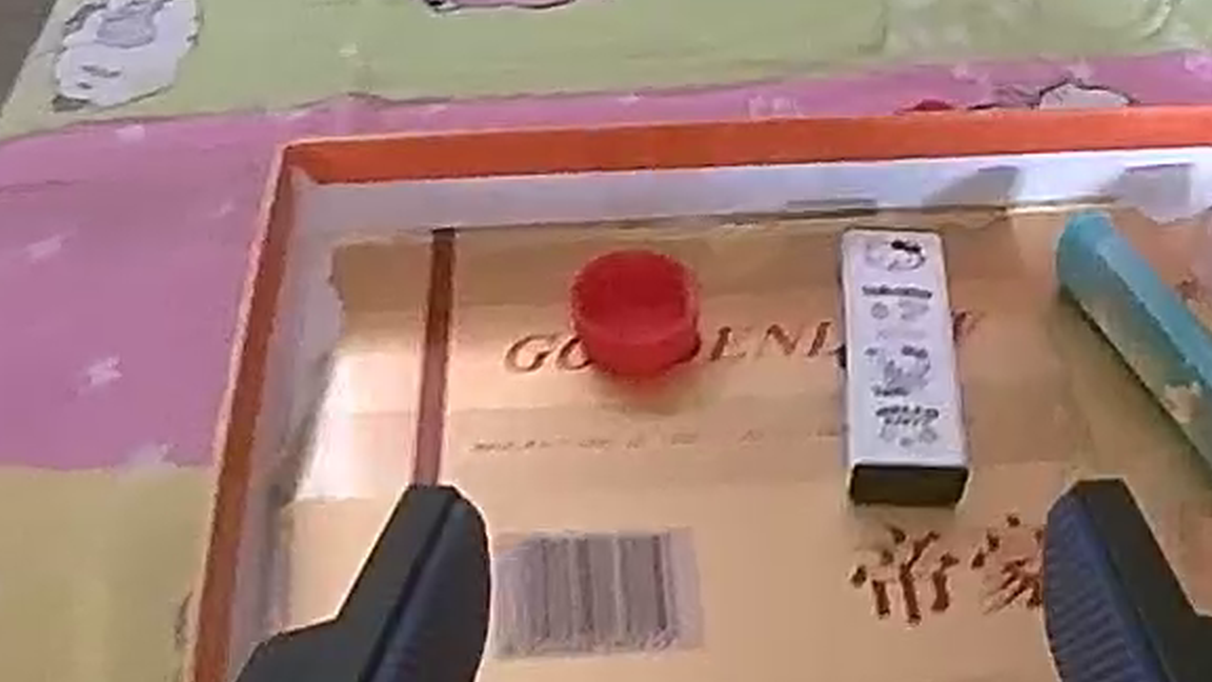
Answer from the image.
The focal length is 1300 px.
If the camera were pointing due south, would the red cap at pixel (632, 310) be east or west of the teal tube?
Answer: East.
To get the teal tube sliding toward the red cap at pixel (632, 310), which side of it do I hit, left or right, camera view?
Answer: Right.
